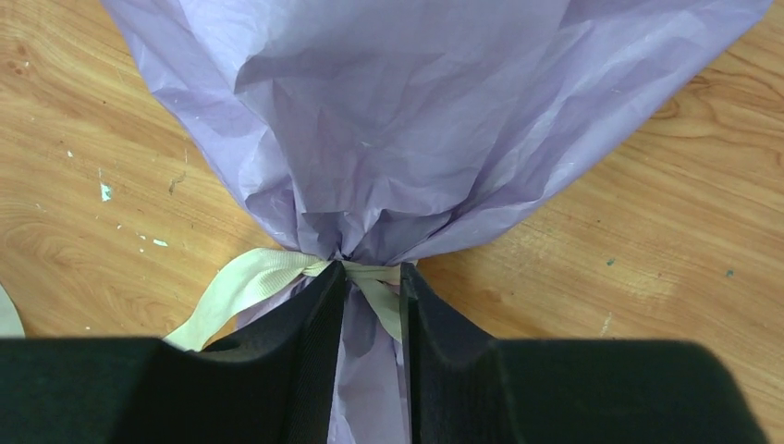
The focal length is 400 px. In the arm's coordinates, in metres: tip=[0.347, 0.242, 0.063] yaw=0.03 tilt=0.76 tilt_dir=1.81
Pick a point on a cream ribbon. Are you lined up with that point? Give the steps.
Cream ribbon: at (257, 275)
Going straight down, the gripper lands at: (372, 272)
Error right in the image ~ -0.046 m
Error up in the image ~ -0.003 m
Image right, in the arm's axes = (cos(yaw), sin(yaw)) = (cos(0.03), sin(0.03)) = (1.000, 0.030)
Image up, in the arm's axes = (-sin(yaw), cos(yaw)) = (-0.030, 1.000)
Move = error right * image right + error up * image up = -0.046 * (1.000, 0.030) + (-0.003) * (-0.030, 1.000) = (-0.046, -0.004) m
Goal = tip + move = (0.347, 0.242) + (-0.046, -0.004) = (0.301, 0.238) m
Distance to move = sqrt((-0.046)**2 + (-0.004)**2) = 0.046 m
Lined up (within 0.02 m)? 0.046 >= 0.02, so no
